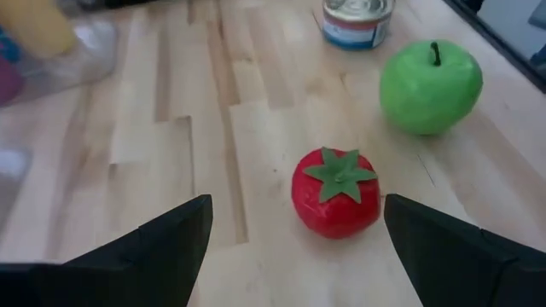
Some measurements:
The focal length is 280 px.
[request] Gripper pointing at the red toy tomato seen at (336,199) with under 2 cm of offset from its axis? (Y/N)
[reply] N
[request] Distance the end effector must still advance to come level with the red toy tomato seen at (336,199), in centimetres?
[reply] The red toy tomato seen at (336,199) is 6.1 cm ahead.
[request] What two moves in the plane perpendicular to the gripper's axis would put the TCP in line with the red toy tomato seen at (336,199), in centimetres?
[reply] The alignment correction needed for the red toy tomato seen at (336,199) in the gripper frame is 2.9 cm right and 3.1 cm down.
